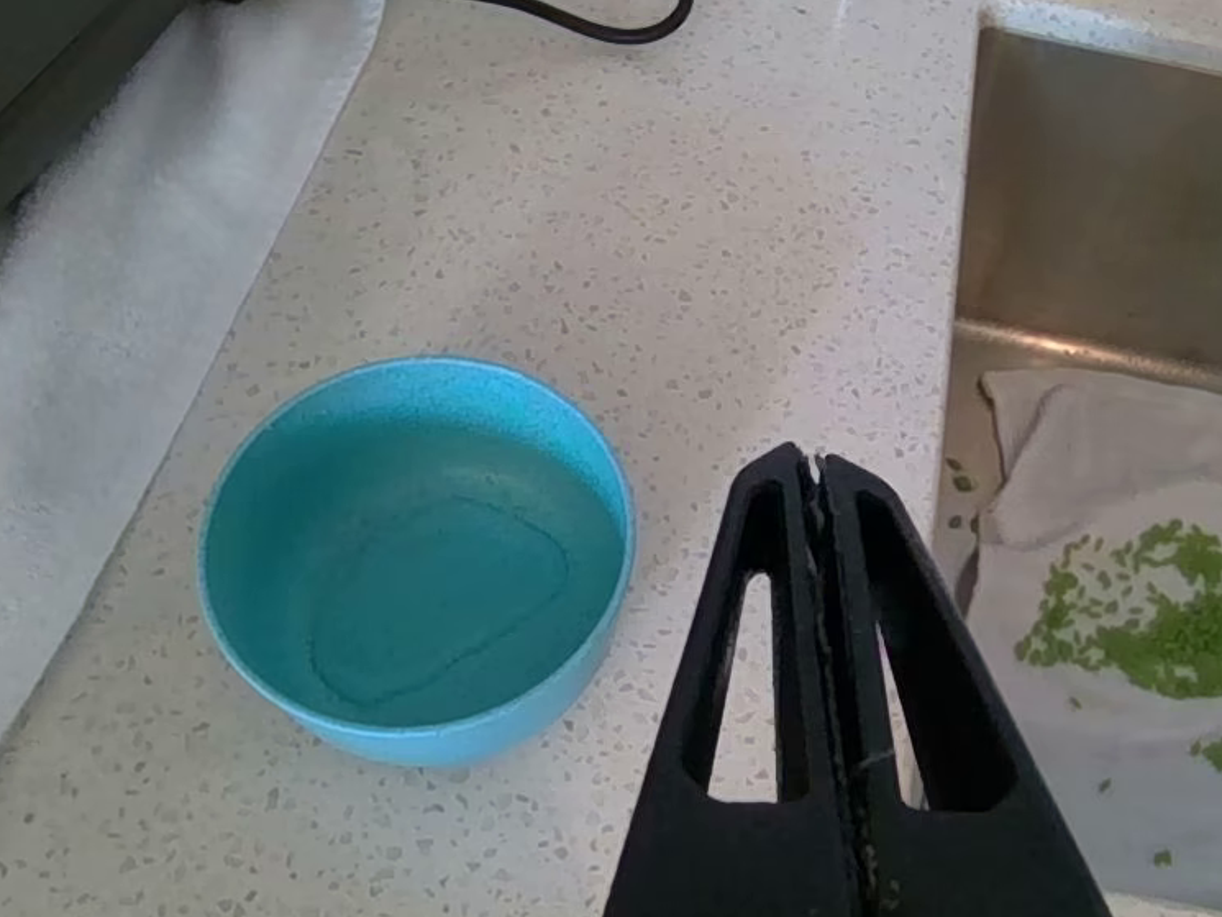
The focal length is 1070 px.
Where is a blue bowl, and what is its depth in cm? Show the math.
Pixel: (412, 561)
Endpoints: (341, 745), (488, 363)
Apparent span = √((488 - 341)² + (745 - 363)²) = 409 px
Physical span ≈ 11.0 cm
Distance from the camera = focal length × physical span / apparent span = 1070 × 11.0 / 409 = 28.8 cm
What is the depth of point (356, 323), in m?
0.368
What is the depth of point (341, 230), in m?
0.388
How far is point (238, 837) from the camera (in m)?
0.298
